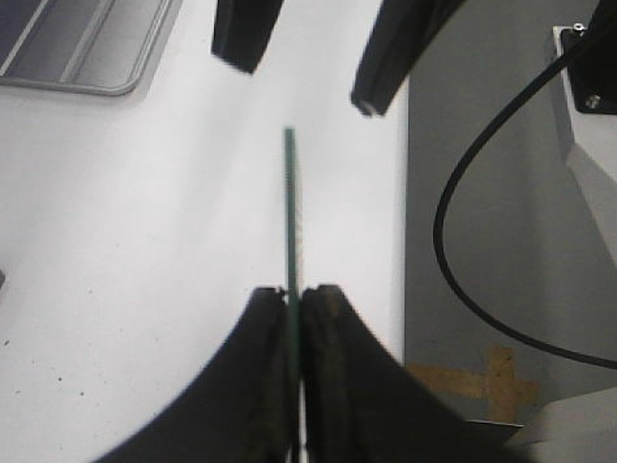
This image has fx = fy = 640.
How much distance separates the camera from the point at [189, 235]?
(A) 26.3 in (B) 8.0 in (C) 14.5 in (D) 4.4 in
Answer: C
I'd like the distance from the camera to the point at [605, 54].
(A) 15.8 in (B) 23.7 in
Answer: A
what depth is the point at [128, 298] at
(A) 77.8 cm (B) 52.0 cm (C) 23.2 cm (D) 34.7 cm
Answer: D
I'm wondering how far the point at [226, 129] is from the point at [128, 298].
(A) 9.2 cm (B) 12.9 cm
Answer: B
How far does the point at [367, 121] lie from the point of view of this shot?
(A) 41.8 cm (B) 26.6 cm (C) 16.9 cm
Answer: A
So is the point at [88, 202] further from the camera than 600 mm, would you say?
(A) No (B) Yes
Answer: A
